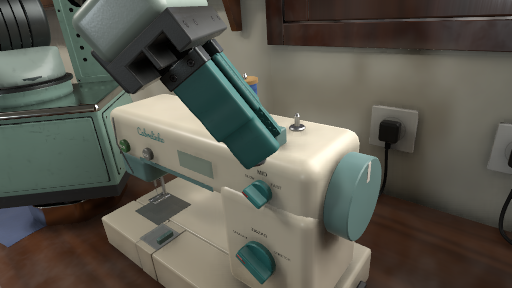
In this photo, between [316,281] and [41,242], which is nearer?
[316,281]

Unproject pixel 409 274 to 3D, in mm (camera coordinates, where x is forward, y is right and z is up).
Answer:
(461, 226, -192)

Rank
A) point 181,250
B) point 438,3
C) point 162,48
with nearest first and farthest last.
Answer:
point 162,48 < point 181,250 < point 438,3

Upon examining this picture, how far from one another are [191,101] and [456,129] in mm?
518

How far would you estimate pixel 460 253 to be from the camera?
491 millimetres

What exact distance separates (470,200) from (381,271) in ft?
0.790

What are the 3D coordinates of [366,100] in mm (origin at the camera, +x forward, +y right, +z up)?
(624, 220, 87)

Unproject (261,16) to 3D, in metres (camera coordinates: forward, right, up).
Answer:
(0.708, 0.012, 0.288)

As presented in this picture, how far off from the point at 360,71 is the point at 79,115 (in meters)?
0.521

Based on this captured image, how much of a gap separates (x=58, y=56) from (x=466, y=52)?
0.713 m

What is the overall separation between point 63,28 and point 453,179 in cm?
82.6

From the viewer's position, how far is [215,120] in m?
0.201

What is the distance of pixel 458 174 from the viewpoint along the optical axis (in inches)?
22.26

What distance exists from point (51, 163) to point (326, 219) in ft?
1.692

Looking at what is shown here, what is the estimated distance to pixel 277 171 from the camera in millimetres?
285

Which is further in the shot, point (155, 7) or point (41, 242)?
point (41, 242)

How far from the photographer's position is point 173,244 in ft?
1.525

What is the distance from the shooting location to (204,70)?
18.9 centimetres

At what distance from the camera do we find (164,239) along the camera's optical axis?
0.464m

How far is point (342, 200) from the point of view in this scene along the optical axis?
271 millimetres

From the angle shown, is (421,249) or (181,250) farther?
(421,249)

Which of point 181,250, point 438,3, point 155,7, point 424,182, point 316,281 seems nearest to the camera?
point 155,7

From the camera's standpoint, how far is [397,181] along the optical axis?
64.4 centimetres
